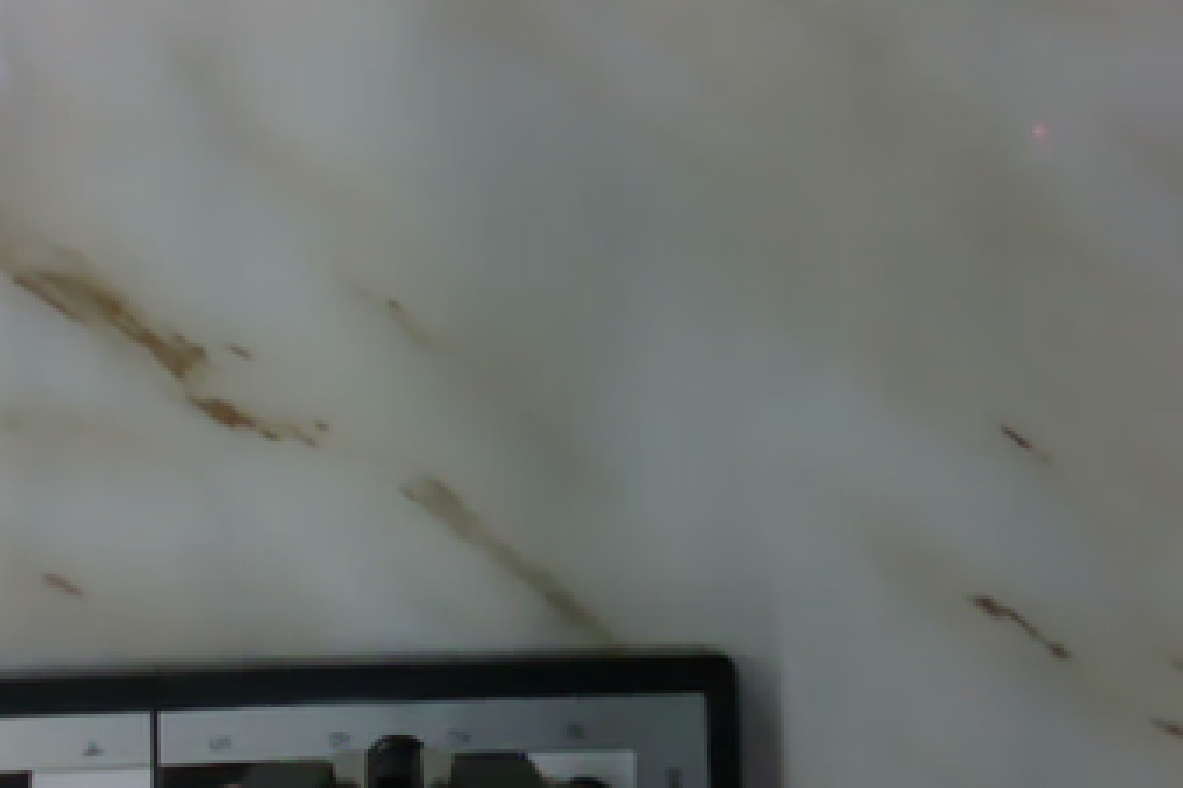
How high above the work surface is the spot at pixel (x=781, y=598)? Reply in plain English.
It's 0 millimetres up.
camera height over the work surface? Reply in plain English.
The camera is at 317 millimetres.
